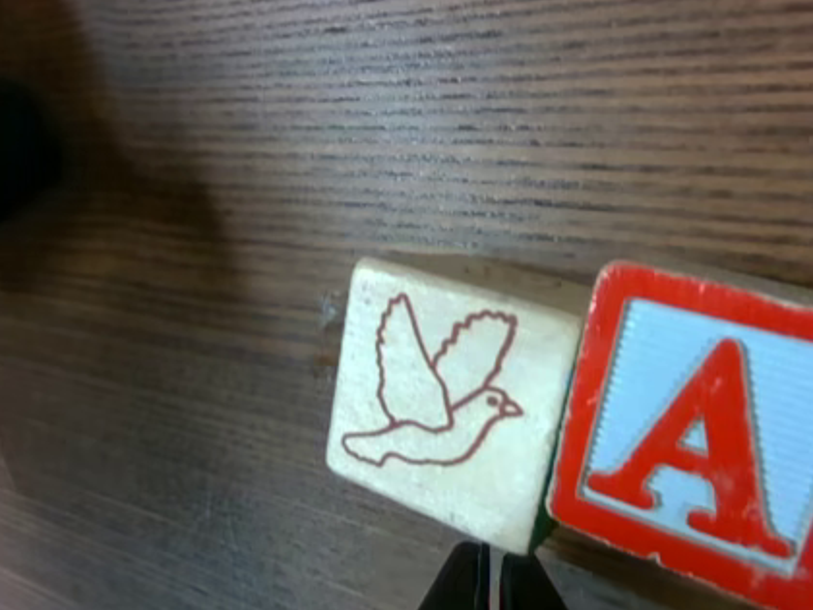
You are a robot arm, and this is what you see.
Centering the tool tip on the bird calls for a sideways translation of 0.5 centimeters left.
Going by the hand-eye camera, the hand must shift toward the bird up.
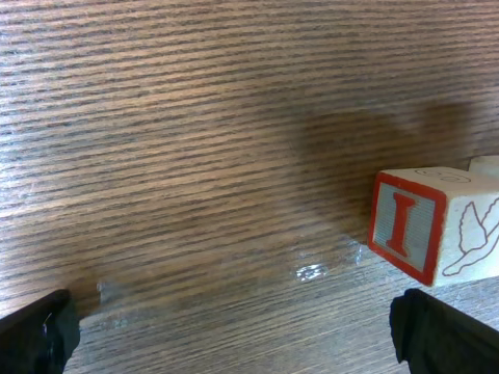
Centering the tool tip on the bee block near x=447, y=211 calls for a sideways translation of 5.7 centimeters right.
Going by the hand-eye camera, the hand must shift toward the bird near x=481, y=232 up.
